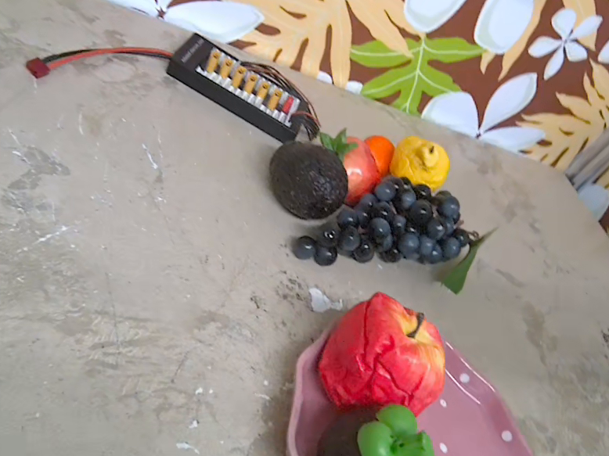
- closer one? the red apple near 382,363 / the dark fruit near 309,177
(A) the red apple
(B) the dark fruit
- A
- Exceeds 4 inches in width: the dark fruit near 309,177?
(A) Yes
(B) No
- B
